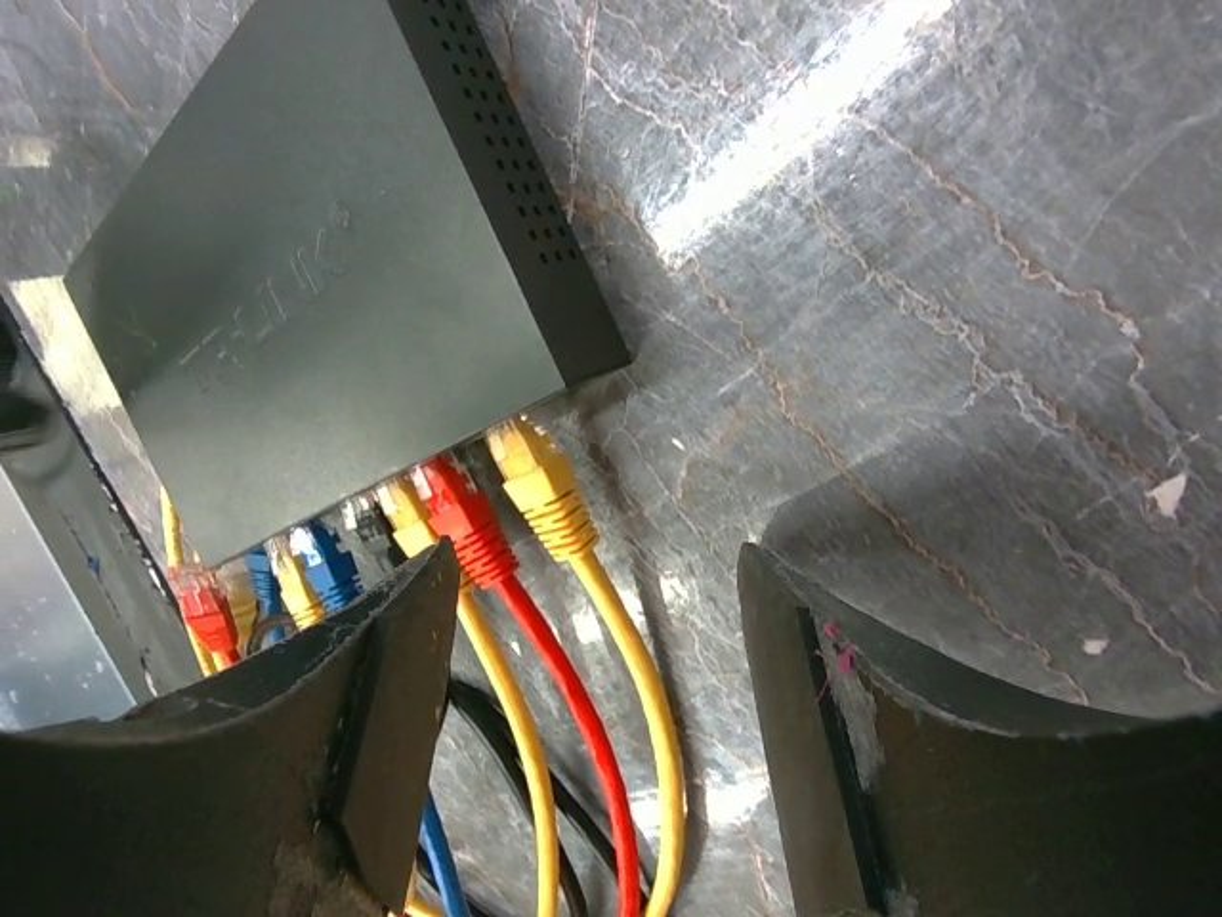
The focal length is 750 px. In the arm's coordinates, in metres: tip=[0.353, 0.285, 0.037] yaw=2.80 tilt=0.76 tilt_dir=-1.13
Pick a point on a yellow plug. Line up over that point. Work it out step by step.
Yellow plug: pixel (302, 602)
Where the gripper would land: (660, 520)
Gap right in the image ≈ -0.106 m
Gap up in the image ≈ -0.044 m
Image right, in the arm's axes = (cos(yaw), sin(yaw)) = (cos(2.80), sin(2.80)) = (-0.942, 0.335)
Image up, in the arm's axes = (-sin(yaw), cos(yaw)) = (-0.335, -0.942)
Move = gap right * image right + gap up * image up = -0.106 * (-0.942, 0.335) + (-0.044) * (-0.335, -0.942) = (0.115, 0.006) m
Target = tip + move = (0.353, 0.285) + (0.115, 0.006) = (0.468, 0.291) m
Distance to move = sqrt(0.115^2 + 0.006^2) = 0.115 m
Lined up already (within 0.02 m)? 0.115 >= 0.02, so no
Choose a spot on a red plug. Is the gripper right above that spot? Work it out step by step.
Red plug: pixel (201, 597)
Where the gripper would land: (660, 520)
Gap right in the image ≈ -0.180 m
Gap up in the image ≈ -0.069 m
Image right, in the arm's axes = (cos(yaw), sin(yaw)) = (cos(2.80), sin(2.80)) = (-0.942, 0.335)
Image up, in the arm's axes = (-sin(yaw), cos(yaw)) = (-0.335, -0.942)
Move = gap right * image right + gap up * image up = -0.180 * (-0.942, 0.335) + (-0.069) * (-0.335, -0.942) = (0.193, 0.005) m
Target = tip + move = (0.353, 0.285) + (0.193, 0.005) = (0.546, 0.290) m
Distance to move = sqrt(0.193^2 + 0.005^2) = 0.193 m
Lined up (within 0.02 m)? 0.193 >= 0.02, so no
